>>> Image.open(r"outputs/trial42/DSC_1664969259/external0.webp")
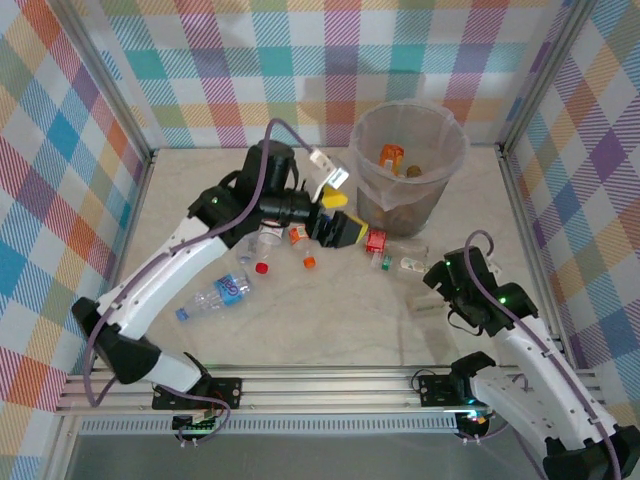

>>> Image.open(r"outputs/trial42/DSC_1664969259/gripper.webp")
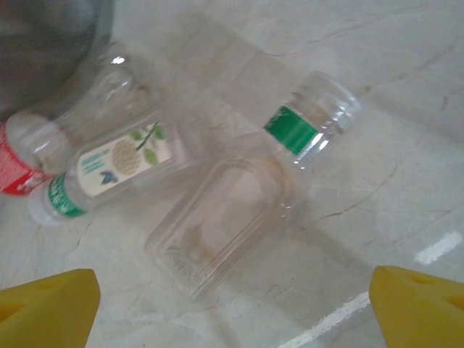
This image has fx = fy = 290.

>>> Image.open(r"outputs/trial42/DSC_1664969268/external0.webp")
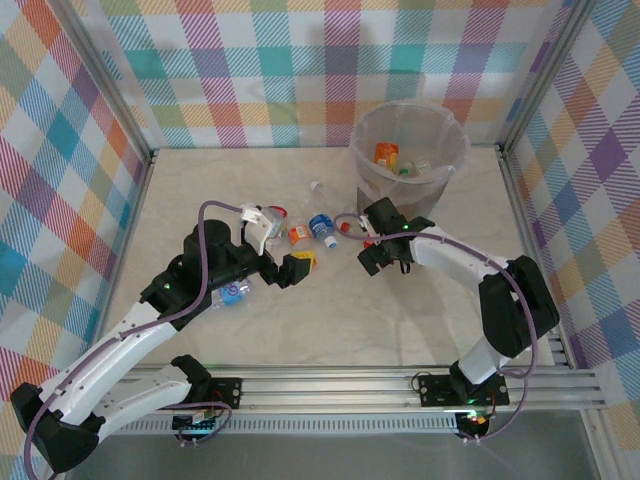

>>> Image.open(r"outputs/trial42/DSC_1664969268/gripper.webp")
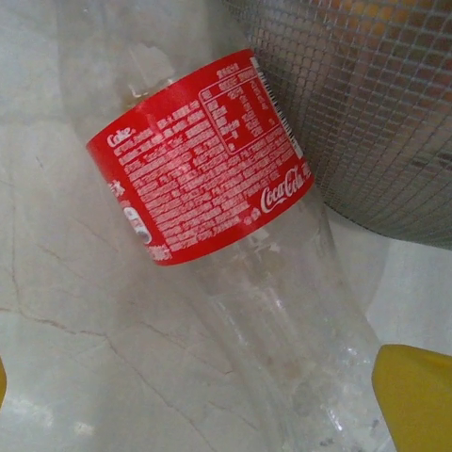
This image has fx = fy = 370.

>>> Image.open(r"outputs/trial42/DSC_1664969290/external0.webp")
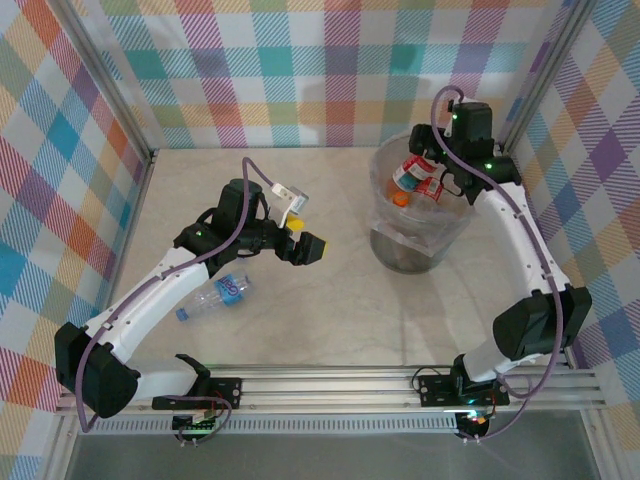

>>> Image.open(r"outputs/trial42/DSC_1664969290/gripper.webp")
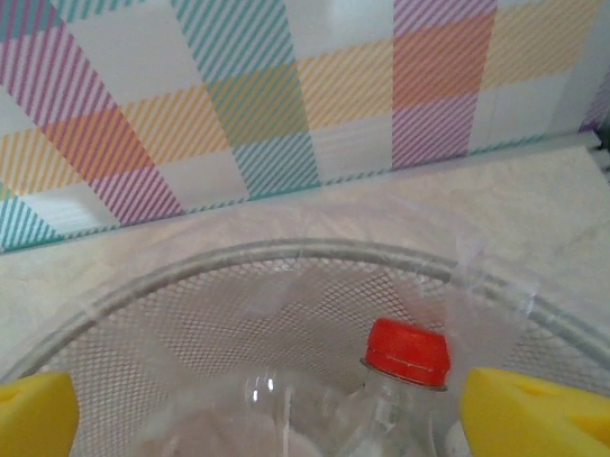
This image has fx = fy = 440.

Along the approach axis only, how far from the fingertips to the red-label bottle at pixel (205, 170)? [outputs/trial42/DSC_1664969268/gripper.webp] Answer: 2.9 centimetres
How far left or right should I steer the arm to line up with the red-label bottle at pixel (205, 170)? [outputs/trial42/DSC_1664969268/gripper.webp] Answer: right: 0.5 centimetres
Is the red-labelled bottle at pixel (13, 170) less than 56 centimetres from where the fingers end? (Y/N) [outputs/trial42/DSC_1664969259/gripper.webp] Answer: Y
